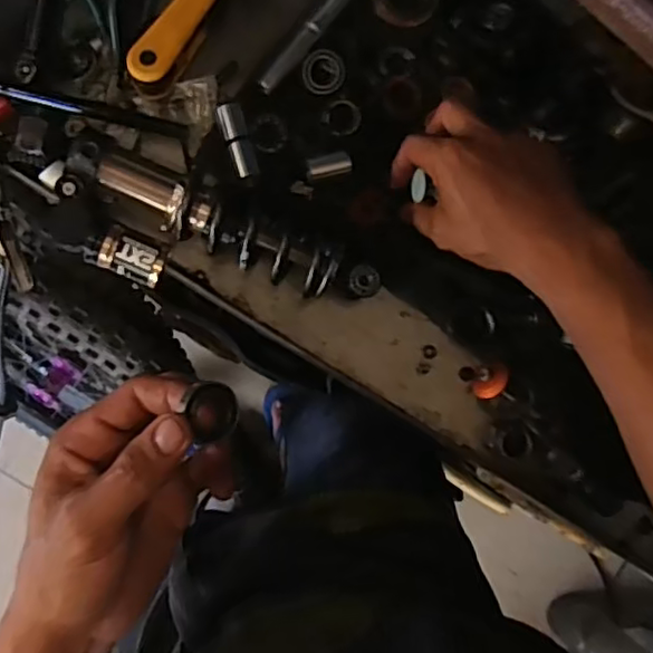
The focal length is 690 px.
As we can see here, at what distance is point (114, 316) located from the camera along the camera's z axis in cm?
72.1

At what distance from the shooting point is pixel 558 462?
1.750 feet

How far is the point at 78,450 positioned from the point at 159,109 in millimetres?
285

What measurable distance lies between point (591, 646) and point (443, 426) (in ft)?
3.07

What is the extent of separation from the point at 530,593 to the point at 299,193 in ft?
3.75

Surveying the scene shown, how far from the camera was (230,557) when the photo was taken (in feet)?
1.63

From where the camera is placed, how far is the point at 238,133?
49.6cm

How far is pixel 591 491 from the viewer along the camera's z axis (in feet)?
1.75

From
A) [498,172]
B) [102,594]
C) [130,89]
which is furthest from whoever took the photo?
[130,89]

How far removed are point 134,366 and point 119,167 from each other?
0.31 meters

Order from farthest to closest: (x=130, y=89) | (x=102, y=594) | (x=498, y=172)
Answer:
(x=130, y=89), (x=498, y=172), (x=102, y=594)

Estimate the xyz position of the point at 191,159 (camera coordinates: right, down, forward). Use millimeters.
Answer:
(-104, -127, 509)

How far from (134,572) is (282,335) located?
220 millimetres

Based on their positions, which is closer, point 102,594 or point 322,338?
point 102,594

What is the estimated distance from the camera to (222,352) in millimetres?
822

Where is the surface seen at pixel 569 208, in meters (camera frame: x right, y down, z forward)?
(0.142, -0.071, 0.420)

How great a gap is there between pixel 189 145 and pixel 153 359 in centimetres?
29.9

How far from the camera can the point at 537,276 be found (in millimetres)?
420

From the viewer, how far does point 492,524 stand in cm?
137.7

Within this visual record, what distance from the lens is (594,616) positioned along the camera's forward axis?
1.37 meters

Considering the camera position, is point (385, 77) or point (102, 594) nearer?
point (102, 594)

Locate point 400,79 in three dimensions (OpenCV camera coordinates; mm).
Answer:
(54, -192, 532)

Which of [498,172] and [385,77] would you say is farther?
[385,77]
